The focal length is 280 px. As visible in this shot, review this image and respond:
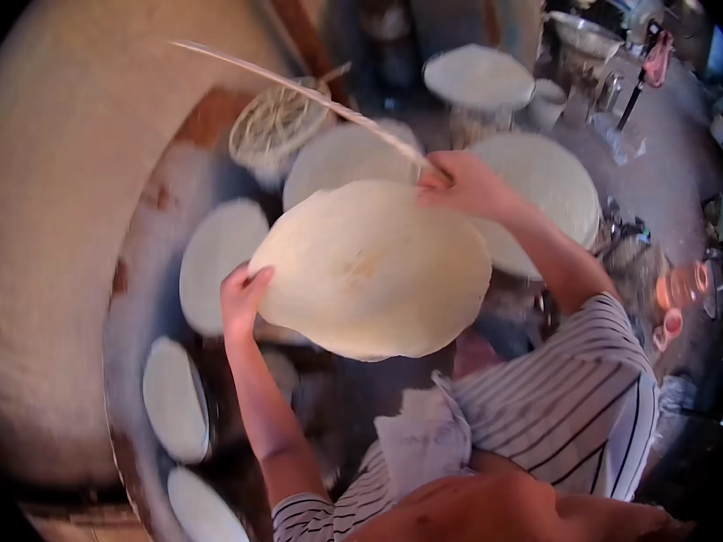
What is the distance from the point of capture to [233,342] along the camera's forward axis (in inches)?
13.92

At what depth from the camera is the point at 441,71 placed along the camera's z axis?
2.358 feet

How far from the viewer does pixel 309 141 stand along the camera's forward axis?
0.778m

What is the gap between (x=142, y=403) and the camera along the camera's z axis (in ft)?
2.186

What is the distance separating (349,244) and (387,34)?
74.06 inches

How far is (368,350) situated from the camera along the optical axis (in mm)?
521

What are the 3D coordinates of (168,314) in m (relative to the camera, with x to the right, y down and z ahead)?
(-0.758, 0.178, 0.891)

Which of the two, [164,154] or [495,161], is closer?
[495,161]

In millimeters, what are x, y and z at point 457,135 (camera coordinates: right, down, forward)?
(359, -505, 902)

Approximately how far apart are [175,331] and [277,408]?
82.9cm

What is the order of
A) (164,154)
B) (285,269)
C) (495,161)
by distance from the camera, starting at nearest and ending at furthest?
(285,269) → (495,161) → (164,154)

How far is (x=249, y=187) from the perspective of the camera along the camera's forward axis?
43.47 inches

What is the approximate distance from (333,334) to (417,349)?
163mm

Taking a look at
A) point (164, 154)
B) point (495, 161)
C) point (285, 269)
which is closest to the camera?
point (285, 269)

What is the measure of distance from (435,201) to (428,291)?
0.159m

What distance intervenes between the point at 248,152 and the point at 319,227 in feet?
2.288

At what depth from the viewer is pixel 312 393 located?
1.055 meters

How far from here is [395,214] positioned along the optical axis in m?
0.330

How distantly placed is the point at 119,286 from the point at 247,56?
3.655ft

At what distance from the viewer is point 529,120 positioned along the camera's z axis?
1511mm

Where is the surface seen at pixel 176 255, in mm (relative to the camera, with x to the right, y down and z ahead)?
(-735, -57, 930)
